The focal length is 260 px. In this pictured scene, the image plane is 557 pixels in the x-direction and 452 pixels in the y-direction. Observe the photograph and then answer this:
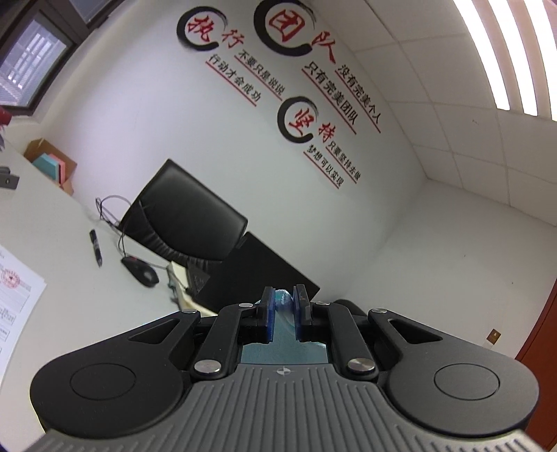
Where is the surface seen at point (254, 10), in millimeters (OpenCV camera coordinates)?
(-234, -1651, 1446)

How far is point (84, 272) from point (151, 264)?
0.844 feet

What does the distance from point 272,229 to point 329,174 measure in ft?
2.258

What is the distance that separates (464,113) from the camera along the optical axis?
61.17 inches

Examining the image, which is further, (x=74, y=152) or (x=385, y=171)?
(x=385, y=171)

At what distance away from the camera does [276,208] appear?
213.4cm

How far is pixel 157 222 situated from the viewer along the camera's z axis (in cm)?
95.9

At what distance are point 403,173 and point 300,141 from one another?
133.4cm

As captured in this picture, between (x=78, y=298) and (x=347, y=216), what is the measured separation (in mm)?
2374

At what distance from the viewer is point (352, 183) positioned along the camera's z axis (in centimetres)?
238.3

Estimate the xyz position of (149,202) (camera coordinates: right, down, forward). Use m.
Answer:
(-0.535, -0.107, 0.933)

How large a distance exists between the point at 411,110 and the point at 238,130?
5.216 ft

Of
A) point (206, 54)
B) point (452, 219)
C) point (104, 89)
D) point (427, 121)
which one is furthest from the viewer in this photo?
point (452, 219)

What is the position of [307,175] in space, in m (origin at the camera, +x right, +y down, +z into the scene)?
(0.182, -0.448, 2.148)

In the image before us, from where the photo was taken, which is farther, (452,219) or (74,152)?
(452,219)

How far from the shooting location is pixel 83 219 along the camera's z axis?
0.533 m

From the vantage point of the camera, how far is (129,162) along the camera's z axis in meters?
1.513

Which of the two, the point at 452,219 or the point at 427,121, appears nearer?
the point at 427,121

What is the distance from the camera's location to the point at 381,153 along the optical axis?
2413 millimetres

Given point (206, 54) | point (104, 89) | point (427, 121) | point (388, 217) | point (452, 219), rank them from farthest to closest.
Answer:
point (388, 217) > point (452, 219) > point (427, 121) > point (206, 54) > point (104, 89)

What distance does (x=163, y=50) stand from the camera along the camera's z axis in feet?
4.327

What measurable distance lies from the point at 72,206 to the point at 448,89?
7.455ft

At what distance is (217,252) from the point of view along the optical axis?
1103 mm
